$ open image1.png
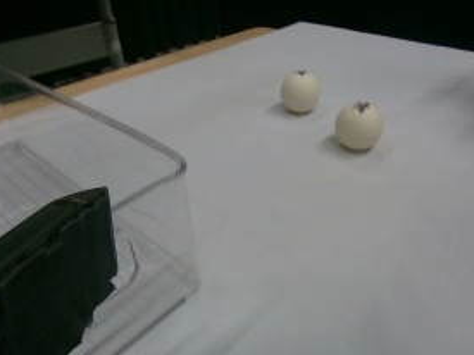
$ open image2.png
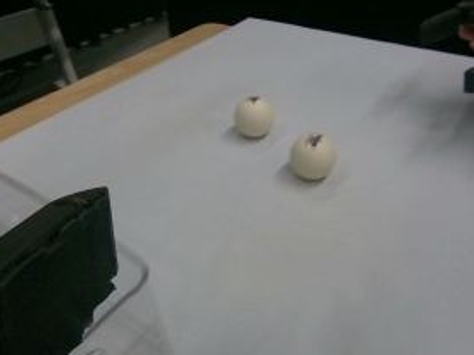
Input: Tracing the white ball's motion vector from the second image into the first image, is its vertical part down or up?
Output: up
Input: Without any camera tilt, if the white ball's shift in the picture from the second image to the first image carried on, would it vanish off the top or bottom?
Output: top
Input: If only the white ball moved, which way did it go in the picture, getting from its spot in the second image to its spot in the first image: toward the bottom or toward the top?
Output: toward the top
